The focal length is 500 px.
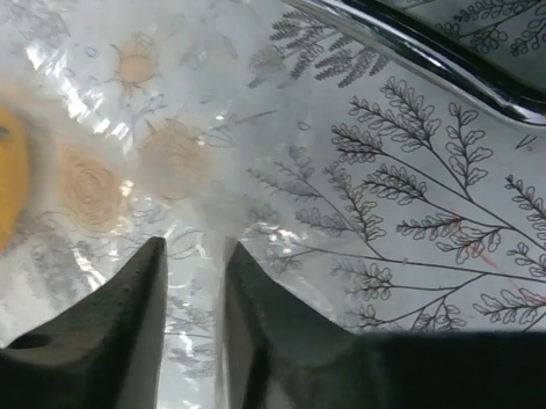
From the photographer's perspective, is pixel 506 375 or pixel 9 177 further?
pixel 9 177

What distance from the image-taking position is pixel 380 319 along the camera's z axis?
0.16m

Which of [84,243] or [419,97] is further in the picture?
[84,243]

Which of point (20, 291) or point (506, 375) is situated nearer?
point (506, 375)

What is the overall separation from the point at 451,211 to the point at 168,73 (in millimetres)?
101

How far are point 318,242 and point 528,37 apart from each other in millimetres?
79

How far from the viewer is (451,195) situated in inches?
5.81

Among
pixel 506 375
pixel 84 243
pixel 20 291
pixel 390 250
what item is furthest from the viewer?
pixel 20 291

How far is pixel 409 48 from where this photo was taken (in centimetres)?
13.4

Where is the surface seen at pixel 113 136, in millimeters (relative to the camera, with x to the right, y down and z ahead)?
(-62, -27, 188)

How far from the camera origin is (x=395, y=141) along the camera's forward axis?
150 millimetres

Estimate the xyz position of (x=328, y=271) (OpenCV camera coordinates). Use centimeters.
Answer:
(1.7, 2.2, 16.7)

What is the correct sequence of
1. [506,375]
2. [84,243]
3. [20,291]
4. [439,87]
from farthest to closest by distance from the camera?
[20,291] → [84,243] → [439,87] → [506,375]

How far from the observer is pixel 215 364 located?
7.60 inches

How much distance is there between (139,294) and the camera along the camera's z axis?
10.1 cm

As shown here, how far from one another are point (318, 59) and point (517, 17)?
2.01 inches

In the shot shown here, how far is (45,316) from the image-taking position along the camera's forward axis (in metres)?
0.23

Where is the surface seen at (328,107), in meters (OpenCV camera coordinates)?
(0.016, -0.029, 0.155)

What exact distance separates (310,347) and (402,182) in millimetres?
88

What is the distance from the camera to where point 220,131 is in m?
0.17

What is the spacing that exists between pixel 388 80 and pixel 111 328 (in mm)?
105

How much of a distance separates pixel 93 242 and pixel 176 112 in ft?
0.23

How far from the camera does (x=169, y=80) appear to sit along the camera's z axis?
0.17 meters
